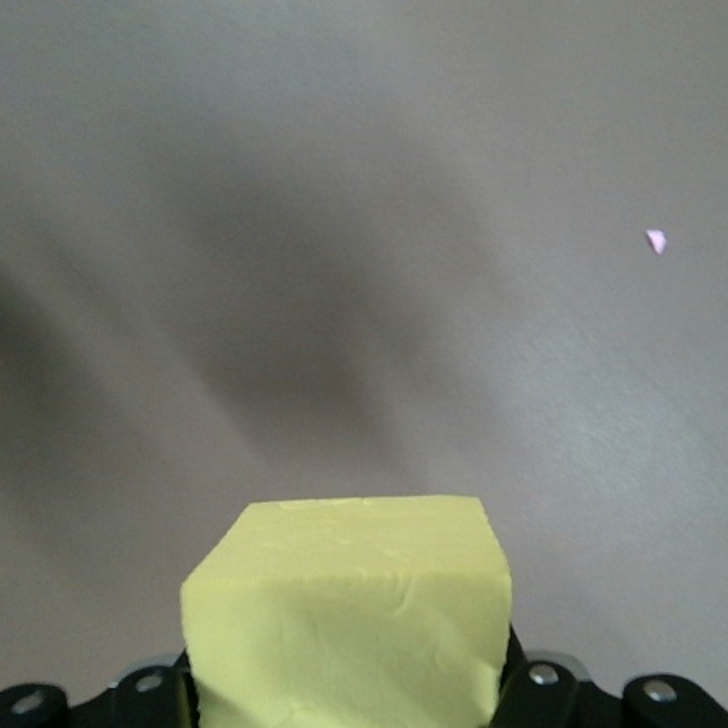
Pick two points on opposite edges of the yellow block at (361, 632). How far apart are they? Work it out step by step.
Actual size ≈ 6.1 cm
Opposite edges: (184, 632), (508, 632)
Size in pixels = 508 - 184 = 324 px
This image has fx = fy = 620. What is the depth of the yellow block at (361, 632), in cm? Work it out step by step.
Depth = focal length · actual size / size in pixels = 620 · 6.1 / 324 = 11.7 cm
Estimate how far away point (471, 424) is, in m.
0.300
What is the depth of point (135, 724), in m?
0.098
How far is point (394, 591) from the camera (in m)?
0.114
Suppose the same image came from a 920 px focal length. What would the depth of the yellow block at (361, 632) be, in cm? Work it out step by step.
Depth = focal length · actual size / size in pixels = 920 · 6.1 / 324 = 17.3 cm
